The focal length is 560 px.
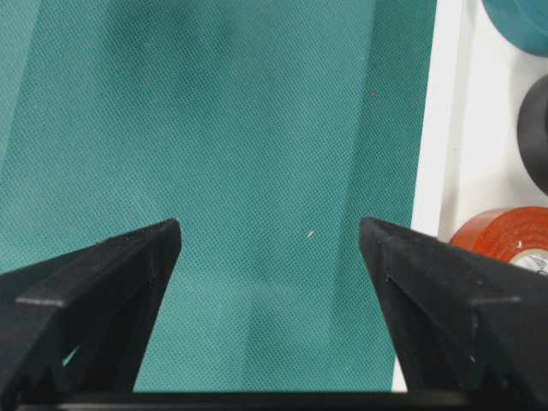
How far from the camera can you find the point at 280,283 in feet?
0.773

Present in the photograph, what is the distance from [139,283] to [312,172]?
132mm

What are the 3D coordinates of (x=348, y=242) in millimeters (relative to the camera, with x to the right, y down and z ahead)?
(34, 13, 244)

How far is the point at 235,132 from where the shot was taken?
0.236 metres

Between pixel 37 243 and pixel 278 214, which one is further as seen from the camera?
pixel 278 214

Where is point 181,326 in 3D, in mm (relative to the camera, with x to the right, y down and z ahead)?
(-36, 46, 224)

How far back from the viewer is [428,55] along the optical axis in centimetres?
26.2

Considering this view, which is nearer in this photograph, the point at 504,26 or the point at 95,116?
the point at 95,116

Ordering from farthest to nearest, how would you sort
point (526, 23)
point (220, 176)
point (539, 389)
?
point (526, 23)
point (220, 176)
point (539, 389)

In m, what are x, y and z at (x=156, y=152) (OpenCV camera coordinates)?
(-0.047, -0.025, 0.228)

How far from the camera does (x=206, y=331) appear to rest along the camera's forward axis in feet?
0.743

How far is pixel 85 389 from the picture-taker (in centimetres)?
11.6

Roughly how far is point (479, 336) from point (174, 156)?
0.168m

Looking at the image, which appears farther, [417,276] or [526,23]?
[526,23]

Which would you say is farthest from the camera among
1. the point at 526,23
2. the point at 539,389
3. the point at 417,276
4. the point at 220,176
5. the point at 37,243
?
the point at 526,23

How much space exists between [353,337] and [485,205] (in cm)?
8.8

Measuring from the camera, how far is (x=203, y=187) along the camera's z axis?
231mm

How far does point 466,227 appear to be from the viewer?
0.252 meters

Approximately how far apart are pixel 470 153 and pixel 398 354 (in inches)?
6.31

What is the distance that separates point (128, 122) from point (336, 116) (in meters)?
0.090

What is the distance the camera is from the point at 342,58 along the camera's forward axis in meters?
0.251

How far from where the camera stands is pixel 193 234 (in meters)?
0.228

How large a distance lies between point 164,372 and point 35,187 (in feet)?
0.289
